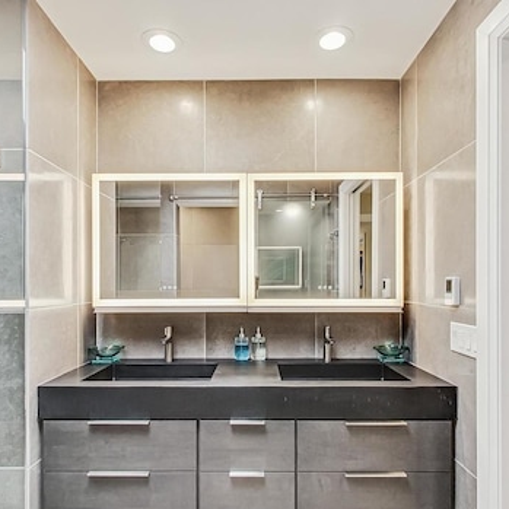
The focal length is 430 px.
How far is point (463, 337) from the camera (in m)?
1.623
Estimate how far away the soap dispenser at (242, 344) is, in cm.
229.9
